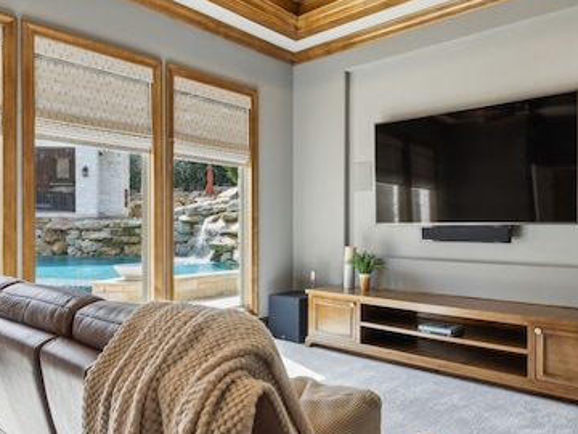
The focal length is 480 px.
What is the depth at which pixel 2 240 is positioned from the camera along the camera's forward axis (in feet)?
10.5

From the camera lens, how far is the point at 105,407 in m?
0.88

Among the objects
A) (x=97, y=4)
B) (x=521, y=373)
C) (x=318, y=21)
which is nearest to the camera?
(x=521, y=373)

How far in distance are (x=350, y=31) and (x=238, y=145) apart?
1548 mm

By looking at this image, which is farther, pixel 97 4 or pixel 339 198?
pixel 339 198

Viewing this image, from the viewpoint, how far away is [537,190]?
3464 mm

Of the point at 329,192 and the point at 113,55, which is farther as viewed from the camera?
the point at 329,192

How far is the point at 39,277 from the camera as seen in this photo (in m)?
3.42

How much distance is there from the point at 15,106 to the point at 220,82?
6.01 ft

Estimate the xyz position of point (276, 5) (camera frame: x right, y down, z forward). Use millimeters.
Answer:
(-105, -1937, 4452)

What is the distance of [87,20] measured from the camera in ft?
12.0

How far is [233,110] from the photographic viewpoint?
475cm

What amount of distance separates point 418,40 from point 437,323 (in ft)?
8.06

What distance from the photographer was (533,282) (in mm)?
3557

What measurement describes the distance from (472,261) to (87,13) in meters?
3.56

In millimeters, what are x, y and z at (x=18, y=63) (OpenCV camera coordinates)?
(-1806, -1022, 3279)

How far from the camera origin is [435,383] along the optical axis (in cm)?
334

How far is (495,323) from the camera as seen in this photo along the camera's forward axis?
12.0 ft

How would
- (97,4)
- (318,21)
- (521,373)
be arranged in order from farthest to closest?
(318,21)
(97,4)
(521,373)

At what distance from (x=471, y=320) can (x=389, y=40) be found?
2608 mm

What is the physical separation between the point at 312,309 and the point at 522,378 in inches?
73.4

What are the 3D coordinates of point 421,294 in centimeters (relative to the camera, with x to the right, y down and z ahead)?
(112, 66, 400)
